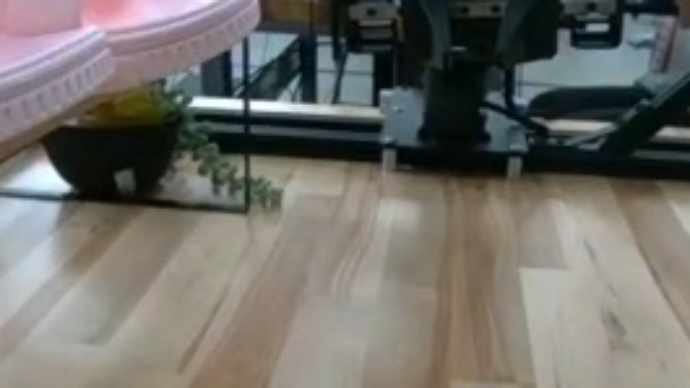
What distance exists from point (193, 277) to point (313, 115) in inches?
13.11

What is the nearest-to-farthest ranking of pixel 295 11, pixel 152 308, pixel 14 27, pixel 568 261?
1. pixel 14 27
2. pixel 152 308
3. pixel 568 261
4. pixel 295 11

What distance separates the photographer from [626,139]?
0.737 m

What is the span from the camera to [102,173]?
65.7 cm

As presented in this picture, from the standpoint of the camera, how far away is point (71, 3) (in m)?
0.308

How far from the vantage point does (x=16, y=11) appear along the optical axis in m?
0.307

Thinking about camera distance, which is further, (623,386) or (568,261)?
(568,261)

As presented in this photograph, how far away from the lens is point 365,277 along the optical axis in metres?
0.538

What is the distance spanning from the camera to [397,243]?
58.9 centimetres

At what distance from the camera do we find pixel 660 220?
64.1cm

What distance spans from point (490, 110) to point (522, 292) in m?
0.272

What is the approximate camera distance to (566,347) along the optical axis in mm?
454

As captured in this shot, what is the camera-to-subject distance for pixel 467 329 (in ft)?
1.557

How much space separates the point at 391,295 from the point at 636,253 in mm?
187

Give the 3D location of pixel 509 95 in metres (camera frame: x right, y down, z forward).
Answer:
(0.146, -0.086, 0.746)

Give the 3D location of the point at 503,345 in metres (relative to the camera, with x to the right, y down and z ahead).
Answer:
(0.088, 0.083, 0.455)

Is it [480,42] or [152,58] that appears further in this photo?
[480,42]

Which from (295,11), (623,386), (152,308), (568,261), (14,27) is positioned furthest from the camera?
(295,11)

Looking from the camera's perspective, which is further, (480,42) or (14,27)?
(480,42)

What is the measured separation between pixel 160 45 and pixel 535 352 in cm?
25.6

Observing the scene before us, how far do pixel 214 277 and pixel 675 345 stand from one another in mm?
282

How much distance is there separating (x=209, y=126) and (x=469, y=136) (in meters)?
0.236

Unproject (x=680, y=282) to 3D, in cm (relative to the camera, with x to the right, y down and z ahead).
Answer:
(22.2, 5.7, 53.2)
